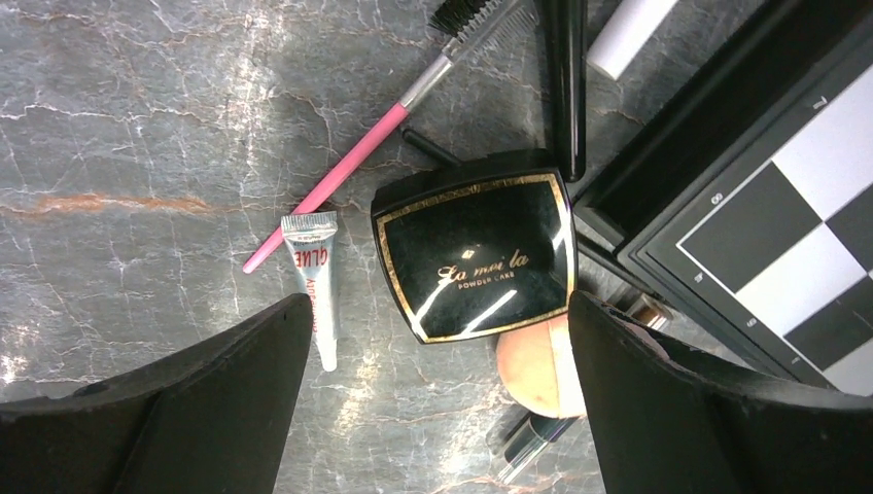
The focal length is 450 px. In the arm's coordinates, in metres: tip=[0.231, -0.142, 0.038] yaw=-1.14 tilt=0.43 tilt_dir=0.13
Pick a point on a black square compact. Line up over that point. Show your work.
Black square compact: at (474, 231)
Spot straight below the gripper: (434, 290)
Offset right in the picture ≈ 0.013 m
Offset up in the picture ≈ 0.024 m
Picture right, in the arm's axes = (cos(yaw), sin(yaw)) = (cos(-1.14), sin(-1.14)) = (0.418, -0.909)
Picture up, in the arm's axes = (-sin(yaw), cos(yaw)) = (0.909, 0.418)
Move = offset right · picture right + offset up · picture up = 0.013 · (0.418, -0.909) + 0.024 · (0.909, 0.418) = (0.027, -0.002) m
Target = tip + move = (0.231, -0.142) + (0.027, -0.002) = (0.258, -0.144) m
Distance to move = √(0.027² + (-0.002)²) = 0.027 m
Lined up before the move (within 0.02 m)? 0.027 ≥ 0.02, so no
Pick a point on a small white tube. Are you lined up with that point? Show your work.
Small white tube: at (634, 30)
Spot straight below the gripper: (434, 290)
Offset right in the picture ≈ 0.062 m
Offset up in the picture ≈ 0.083 m
Picture right, in the arm's axes = (cos(yaw), sin(yaw)) = (cos(-1.14), sin(-1.14)) = (0.418, -0.909)
Picture up, in the arm's axes = (-sin(yaw), cos(yaw)) = (0.909, 0.418)
Move = offset right · picture right + offset up · picture up = 0.062 · (0.418, -0.909) + 0.083 · (0.909, 0.418) = (0.101, -0.022) m
Target = tip + move = (0.231, -0.142) + (0.101, -0.022) = (0.332, -0.164) m
Distance to move = √(0.101² + (-0.022)²) = 0.103 m
Lined up (within 0.02 m)? 0.103 ≥ 0.02, so no
